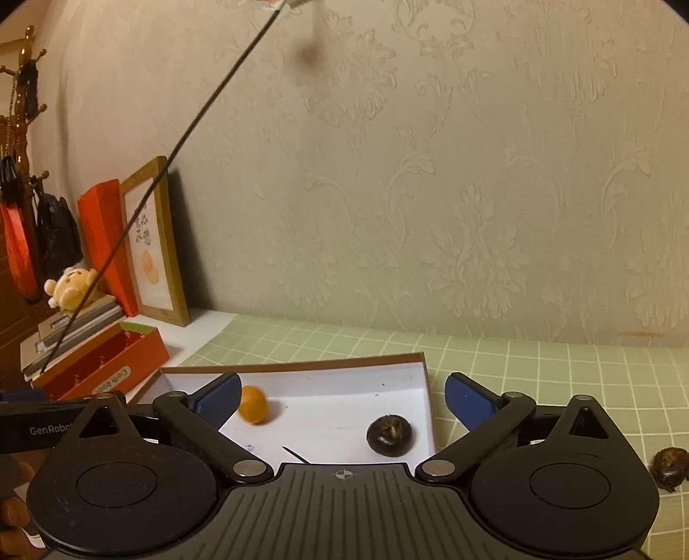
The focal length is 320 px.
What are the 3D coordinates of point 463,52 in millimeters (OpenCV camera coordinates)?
(126, -264, 259)

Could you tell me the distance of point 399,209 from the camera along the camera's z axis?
0.381 meters

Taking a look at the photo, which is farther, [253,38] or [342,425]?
[253,38]

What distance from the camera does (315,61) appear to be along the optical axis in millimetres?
336

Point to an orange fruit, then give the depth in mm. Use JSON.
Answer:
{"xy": [253, 404], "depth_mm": 297}

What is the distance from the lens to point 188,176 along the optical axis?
52.8 centimetres

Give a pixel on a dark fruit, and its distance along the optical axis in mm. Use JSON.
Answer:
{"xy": [390, 434], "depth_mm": 242}

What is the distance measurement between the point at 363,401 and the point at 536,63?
405mm

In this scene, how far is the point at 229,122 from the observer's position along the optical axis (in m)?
0.436

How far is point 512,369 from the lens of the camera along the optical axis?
0.306 metres

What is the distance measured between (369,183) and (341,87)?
131mm

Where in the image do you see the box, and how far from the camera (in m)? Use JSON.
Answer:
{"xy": [424, 388], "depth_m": 0.274}

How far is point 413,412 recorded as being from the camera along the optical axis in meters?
0.285

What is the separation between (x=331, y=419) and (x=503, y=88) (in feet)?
1.268

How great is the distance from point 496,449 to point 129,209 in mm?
810

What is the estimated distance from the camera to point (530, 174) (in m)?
0.288

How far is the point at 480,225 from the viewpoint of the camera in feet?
1.118

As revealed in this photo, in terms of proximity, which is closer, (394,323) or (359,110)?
(359,110)

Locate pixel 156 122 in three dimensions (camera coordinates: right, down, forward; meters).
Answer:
(-0.397, -0.363, 0.512)
